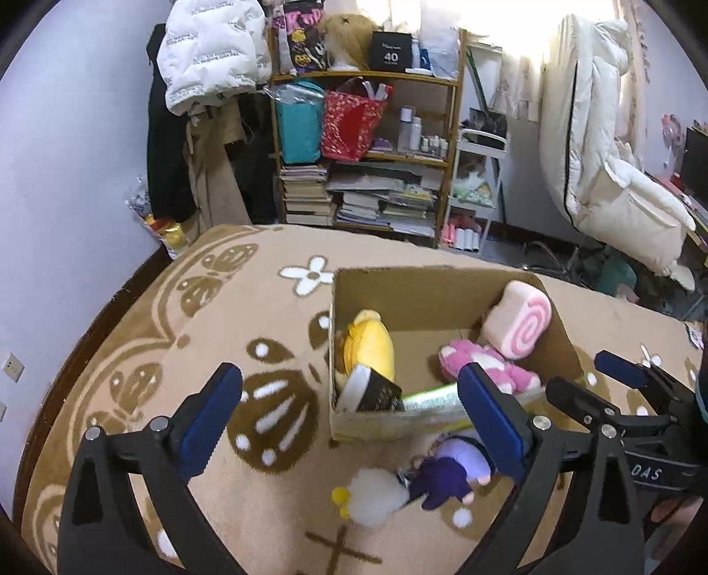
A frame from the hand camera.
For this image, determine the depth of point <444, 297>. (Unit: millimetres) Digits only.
302
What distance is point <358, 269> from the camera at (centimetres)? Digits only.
26.6
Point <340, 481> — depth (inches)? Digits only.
8.7
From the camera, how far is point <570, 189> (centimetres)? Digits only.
55.6
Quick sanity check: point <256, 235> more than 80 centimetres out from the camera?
No
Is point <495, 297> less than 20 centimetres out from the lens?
No
